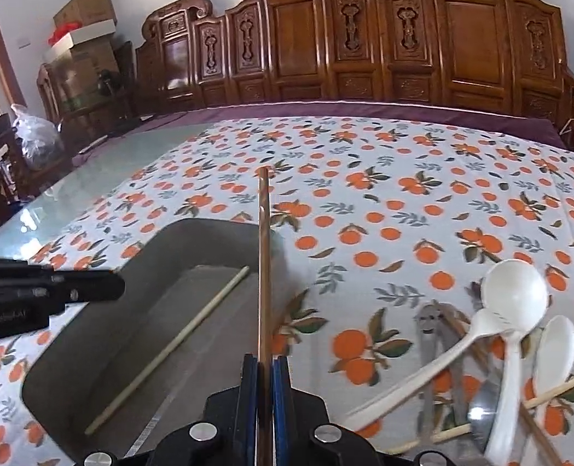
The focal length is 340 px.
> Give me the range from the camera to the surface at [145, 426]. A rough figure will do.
18 cm
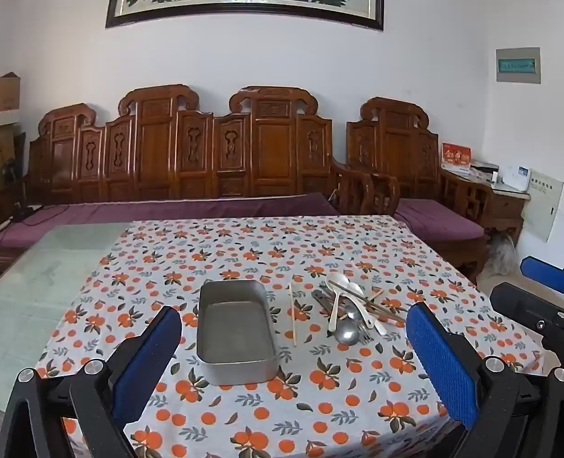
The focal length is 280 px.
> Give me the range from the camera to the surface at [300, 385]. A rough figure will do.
38 cm
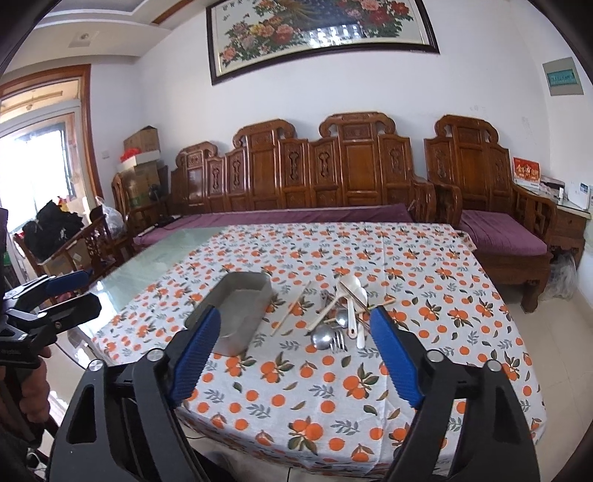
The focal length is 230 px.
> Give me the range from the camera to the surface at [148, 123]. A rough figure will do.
188 cm
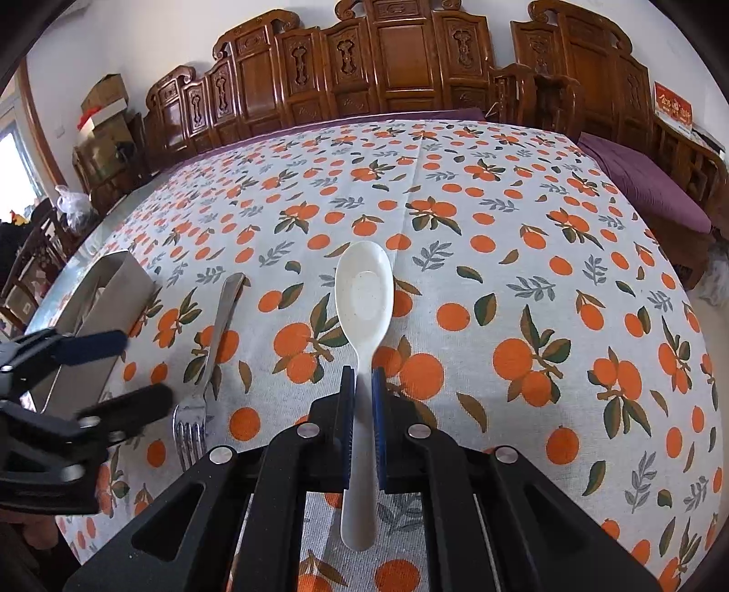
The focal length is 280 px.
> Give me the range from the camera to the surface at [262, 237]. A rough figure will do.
27 cm
